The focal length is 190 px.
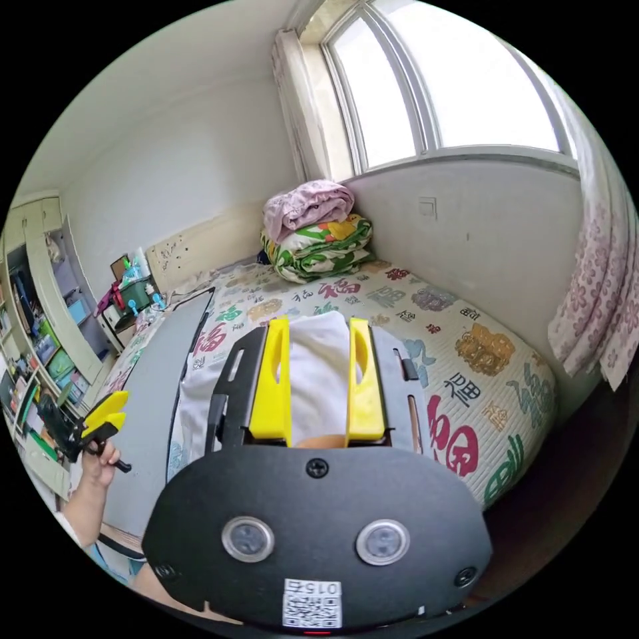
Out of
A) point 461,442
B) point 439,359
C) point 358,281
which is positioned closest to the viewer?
point 461,442

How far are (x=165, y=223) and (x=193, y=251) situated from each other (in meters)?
0.49

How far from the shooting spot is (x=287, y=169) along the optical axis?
5.248ft

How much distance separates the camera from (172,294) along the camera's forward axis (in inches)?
59.96

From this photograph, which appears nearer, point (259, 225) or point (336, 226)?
point (336, 226)

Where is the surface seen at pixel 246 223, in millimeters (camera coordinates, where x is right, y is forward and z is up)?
(-790, 1778, 1087)

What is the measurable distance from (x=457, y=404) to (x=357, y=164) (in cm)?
163.6

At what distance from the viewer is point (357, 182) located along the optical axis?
97.9cm

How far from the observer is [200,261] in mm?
1795

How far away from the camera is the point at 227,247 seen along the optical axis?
1.83m

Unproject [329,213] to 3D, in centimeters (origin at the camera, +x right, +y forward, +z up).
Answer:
(5.4, 102.1, 67.0)

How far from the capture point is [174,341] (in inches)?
34.20

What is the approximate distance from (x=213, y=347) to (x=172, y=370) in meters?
0.22

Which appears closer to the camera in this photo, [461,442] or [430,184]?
[461,442]

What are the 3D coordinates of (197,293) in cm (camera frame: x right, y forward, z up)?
(-113.5, 152.2, 29.7)

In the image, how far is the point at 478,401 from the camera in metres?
0.35

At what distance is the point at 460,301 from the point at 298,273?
0.85m

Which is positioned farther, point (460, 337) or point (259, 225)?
point (259, 225)

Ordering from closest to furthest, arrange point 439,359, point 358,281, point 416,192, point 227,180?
point 439,359, point 416,192, point 358,281, point 227,180

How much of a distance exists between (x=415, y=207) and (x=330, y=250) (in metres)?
0.52

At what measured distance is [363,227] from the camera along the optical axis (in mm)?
1031

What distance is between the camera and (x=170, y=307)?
143.7 cm

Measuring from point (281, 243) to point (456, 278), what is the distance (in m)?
0.93
